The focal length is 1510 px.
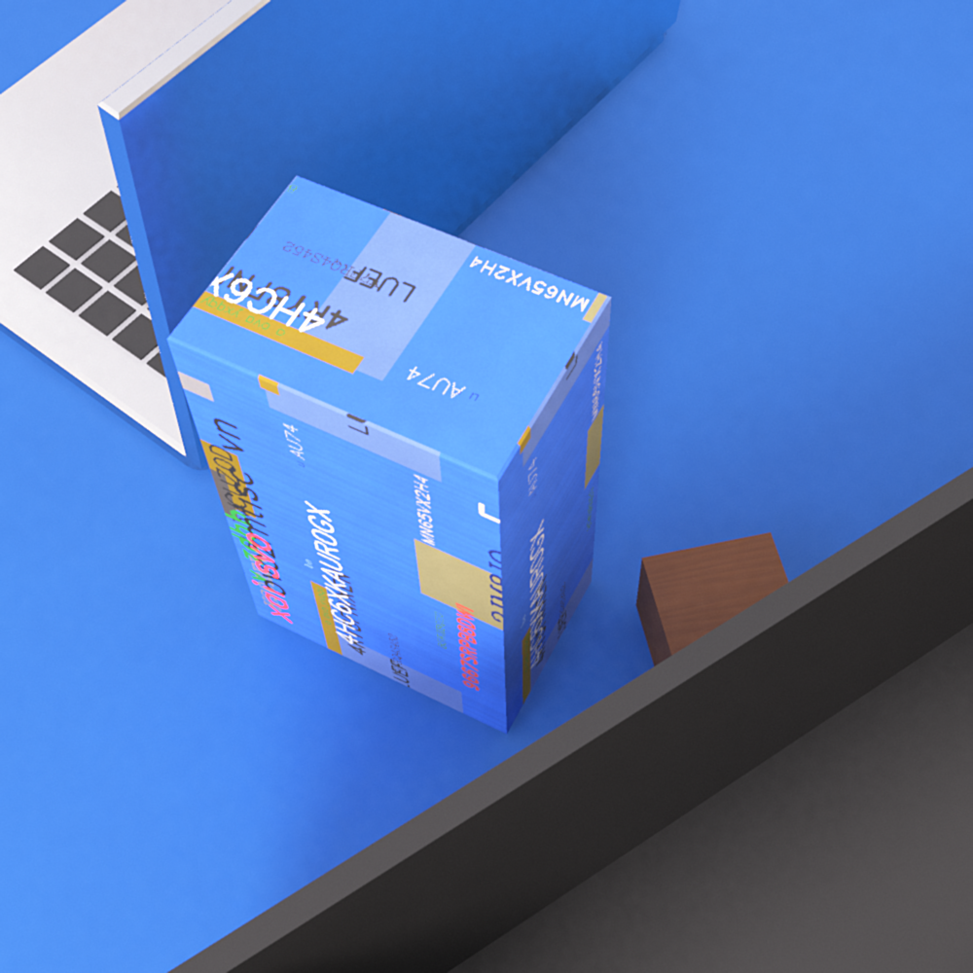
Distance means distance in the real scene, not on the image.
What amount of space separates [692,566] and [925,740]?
0.315 ft

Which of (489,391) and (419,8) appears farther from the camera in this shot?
(419,8)

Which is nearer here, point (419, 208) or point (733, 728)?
point (733, 728)

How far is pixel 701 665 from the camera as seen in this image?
0.387 m

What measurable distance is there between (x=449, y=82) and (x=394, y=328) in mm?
169

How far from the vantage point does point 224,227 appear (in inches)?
18.39

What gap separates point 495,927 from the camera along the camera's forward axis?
45.6 centimetres

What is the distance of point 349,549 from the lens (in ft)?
1.470

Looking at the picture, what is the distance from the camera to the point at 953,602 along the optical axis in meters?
0.484

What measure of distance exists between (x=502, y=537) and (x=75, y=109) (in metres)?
0.360

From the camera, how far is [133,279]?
59.9 cm

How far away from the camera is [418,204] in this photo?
572 mm

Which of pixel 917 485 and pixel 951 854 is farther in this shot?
pixel 917 485

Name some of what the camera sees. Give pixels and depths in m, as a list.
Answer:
- laptop (244,132): 0.445 m

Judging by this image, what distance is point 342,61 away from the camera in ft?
1.528

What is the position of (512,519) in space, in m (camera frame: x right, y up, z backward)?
(0.007, -0.009, -0.399)

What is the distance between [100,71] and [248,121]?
0.836 ft

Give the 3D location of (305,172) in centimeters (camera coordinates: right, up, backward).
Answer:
(-5.9, 10.1, -48.8)
